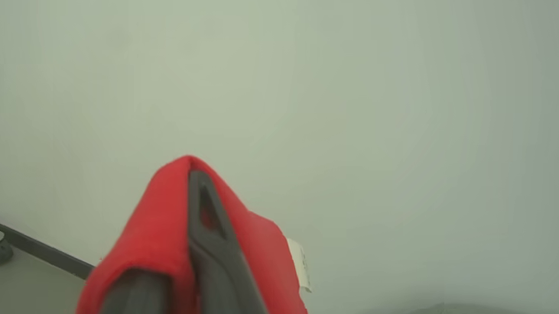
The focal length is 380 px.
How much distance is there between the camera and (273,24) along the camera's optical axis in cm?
48.0

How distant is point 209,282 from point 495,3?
0.45m

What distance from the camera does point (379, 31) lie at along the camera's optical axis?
0.45 metres

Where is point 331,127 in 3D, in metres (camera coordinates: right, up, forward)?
(0.064, 0.037, 0.507)

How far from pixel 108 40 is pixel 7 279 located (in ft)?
1.93

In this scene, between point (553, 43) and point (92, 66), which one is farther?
point (92, 66)

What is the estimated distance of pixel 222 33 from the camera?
1.644ft

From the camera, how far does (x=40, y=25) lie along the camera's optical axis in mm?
575

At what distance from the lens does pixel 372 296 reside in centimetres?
57.9

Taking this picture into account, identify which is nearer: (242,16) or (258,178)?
(242,16)

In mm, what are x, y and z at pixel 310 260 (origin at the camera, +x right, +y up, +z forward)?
(46, -158, 587)

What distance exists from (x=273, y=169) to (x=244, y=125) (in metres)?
0.07

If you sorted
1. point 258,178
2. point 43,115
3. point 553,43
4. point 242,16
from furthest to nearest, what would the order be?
1. point 43,115
2. point 258,178
3. point 242,16
4. point 553,43

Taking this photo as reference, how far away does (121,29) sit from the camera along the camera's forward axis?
54.0 centimetres

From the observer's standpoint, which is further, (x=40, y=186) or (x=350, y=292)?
(x=40, y=186)

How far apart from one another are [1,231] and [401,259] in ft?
2.74

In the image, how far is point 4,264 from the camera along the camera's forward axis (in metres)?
0.75

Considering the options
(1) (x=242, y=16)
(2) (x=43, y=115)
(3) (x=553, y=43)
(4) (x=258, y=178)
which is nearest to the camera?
(3) (x=553, y=43)

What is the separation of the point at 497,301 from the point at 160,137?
513 mm

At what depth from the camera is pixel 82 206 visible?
0.70 m

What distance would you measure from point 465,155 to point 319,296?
0.29 metres

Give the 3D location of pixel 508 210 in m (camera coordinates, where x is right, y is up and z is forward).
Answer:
(0.258, -0.062, 0.483)

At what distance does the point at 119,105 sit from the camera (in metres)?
0.59
